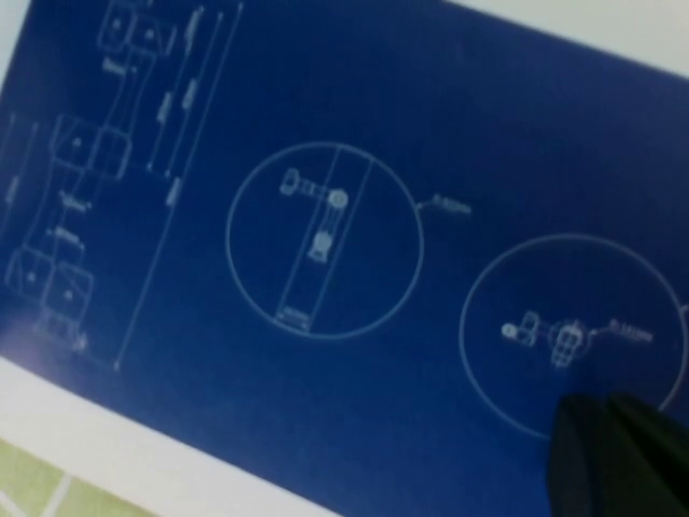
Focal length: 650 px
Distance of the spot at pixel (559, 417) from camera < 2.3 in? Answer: Nope
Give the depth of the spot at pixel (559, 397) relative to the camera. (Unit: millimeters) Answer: 126 mm
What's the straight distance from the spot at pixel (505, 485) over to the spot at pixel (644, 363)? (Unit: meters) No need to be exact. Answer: 0.04 m
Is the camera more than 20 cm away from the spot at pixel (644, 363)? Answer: Nope
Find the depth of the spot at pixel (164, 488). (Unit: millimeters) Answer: 149 mm
